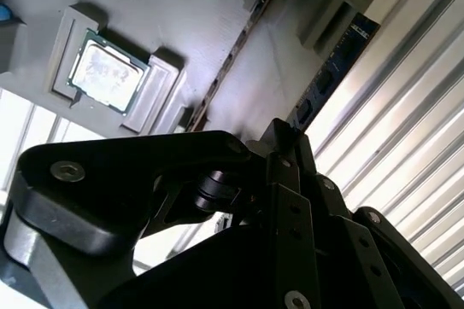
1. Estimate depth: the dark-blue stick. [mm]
132mm.
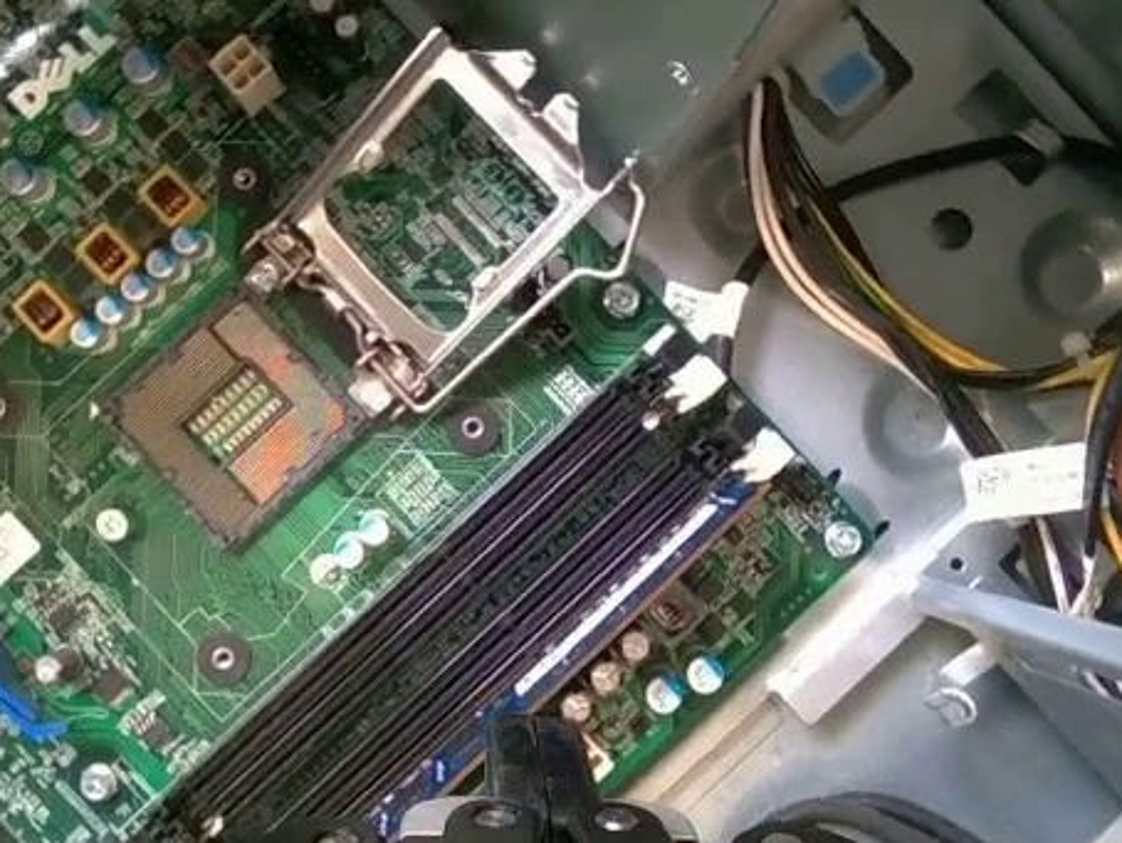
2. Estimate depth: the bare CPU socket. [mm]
215mm.
